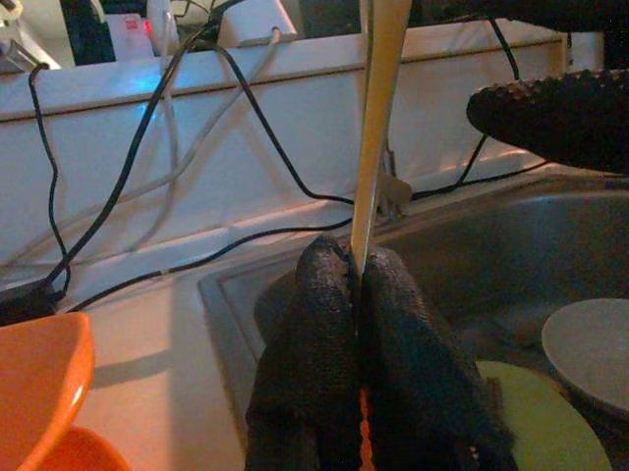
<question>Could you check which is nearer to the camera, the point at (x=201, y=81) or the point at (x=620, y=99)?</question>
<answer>Closer: the point at (x=620, y=99)</answer>
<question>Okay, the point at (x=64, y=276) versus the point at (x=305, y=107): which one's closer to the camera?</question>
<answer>Looks like the point at (x=64, y=276).</answer>
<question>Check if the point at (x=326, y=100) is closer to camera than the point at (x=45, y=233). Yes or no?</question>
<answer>No.</answer>
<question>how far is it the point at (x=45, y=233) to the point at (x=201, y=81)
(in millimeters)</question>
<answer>My estimate is 231mm.</answer>
